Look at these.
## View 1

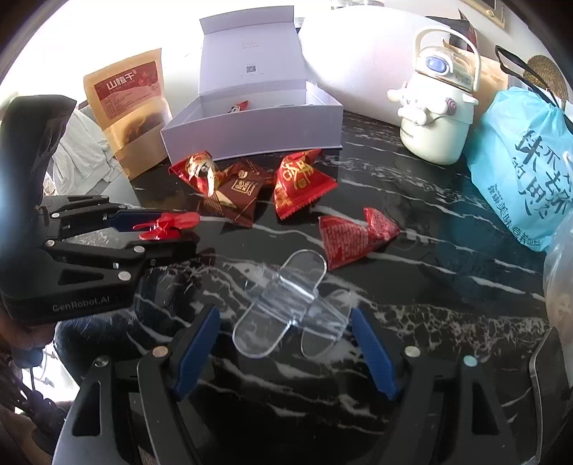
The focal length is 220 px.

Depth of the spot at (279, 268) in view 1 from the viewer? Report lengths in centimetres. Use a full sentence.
The distance from the camera to the spot at (279, 268) in view 1 comes out to 14.8 centimeters.

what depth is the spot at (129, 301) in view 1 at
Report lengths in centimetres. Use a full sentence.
The camera is separated from the spot at (129, 301) in view 1 by 8.7 centimeters.

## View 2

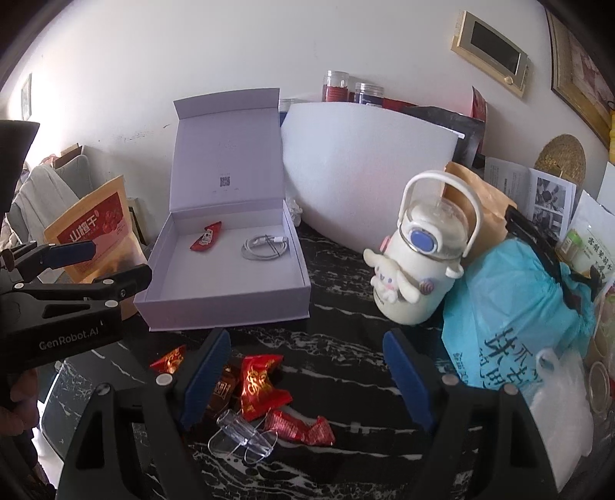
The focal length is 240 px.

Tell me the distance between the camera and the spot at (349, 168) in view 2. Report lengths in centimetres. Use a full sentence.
The distance between the lens and the spot at (349, 168) in view 2 is 34.8 centimeters.

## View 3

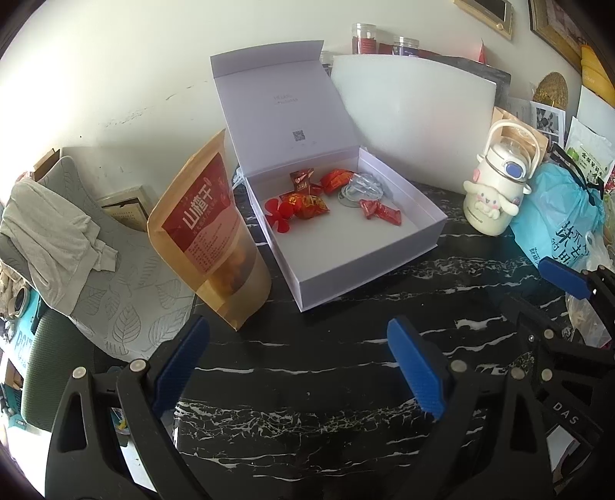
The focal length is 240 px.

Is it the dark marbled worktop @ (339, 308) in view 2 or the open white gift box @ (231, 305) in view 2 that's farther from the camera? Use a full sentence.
Looking at the dark marbled worktop @ (339, 308) in view 2 and the open white gift box @ (231, 305) in view 2, the one further back is the dark marbled worktop.

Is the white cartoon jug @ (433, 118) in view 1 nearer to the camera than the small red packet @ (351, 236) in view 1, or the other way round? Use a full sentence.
Measured from the camera, the closer of the small red packet @ (351, 236) in view 1 and the white cartoon jug @ (433, 118) in view 1 is the small red packet.

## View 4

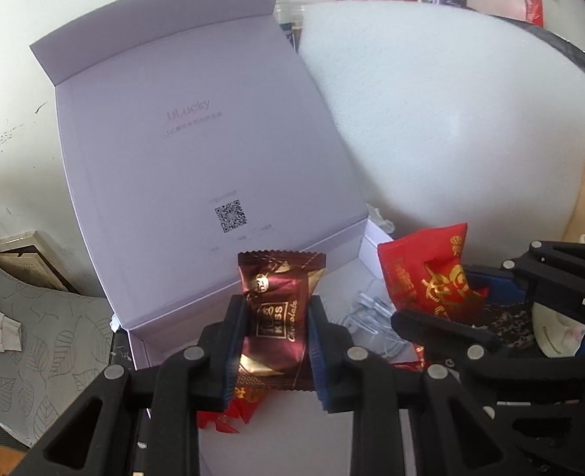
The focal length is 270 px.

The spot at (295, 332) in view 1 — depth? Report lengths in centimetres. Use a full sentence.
The spot at (295, 332) in view 1 lies at roughly 12.0 centimeters from the camera.

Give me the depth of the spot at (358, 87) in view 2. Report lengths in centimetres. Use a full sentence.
The spot at (358, 87) in view 2 has a depth from the camera of 35.5 centimeters.

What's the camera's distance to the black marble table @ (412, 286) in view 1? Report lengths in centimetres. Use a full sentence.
The estimated depth of the black marble table @ (412, 286) in view 1 from the camera is 13.1 centimeters.

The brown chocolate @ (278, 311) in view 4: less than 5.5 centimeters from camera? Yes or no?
No

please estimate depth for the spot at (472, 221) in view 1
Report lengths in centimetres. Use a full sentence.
The spot at (472, 221) in view 1 sits 16.6 centimeters from the camera.

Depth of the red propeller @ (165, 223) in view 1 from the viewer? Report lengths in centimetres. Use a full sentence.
Looking through the camera, the red propeller @ (165, 223) in view 1 is about 14.0 centimeters away.

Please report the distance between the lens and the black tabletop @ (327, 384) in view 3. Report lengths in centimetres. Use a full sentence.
The black tabletop @ (327, 384) in view 3 has a depth from the camera of 20.9 centimeters.

